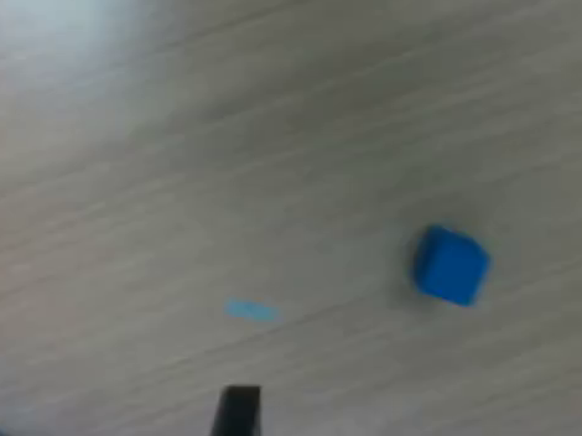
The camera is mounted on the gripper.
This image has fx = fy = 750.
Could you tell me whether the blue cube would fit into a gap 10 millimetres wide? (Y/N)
N
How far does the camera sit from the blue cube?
337 millimetres
